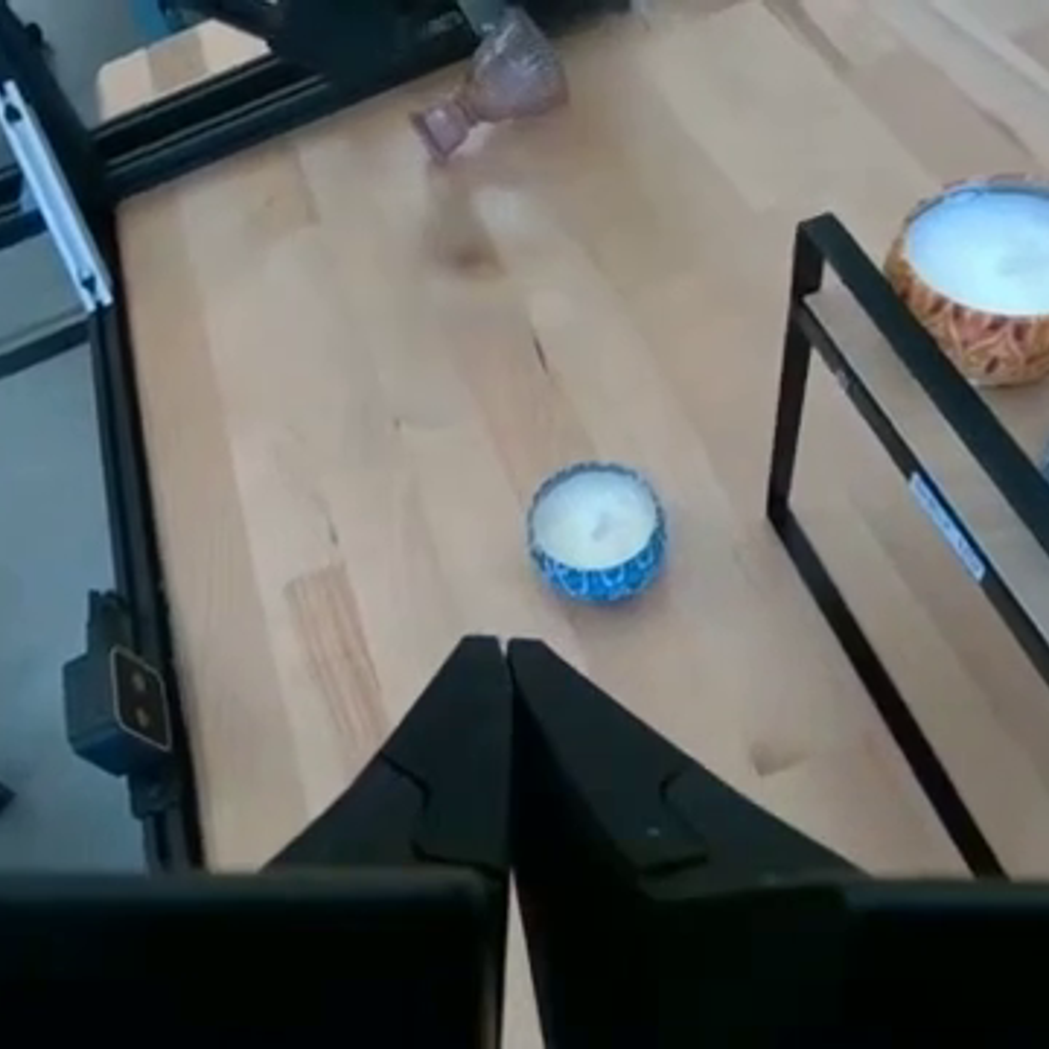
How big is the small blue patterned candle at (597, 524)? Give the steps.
Real size: about 6.5 cm
Edge pixels: (597, 464), (597, 601)
Size in the image = 601 - 464 = 137 px
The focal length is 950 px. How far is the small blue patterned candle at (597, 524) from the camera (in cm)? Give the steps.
Distance from the camera = focal length * real size / size in the image = 950 * 6.5 / 137 = 45.1 cm
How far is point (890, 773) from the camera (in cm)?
37.4
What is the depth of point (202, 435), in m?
0.559
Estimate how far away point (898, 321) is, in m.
0.267
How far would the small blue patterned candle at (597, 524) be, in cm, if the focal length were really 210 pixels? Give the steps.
Distance from the camera = focal length * real size / size in the image = 210 * 6.5 / 137 = 10.0 cm
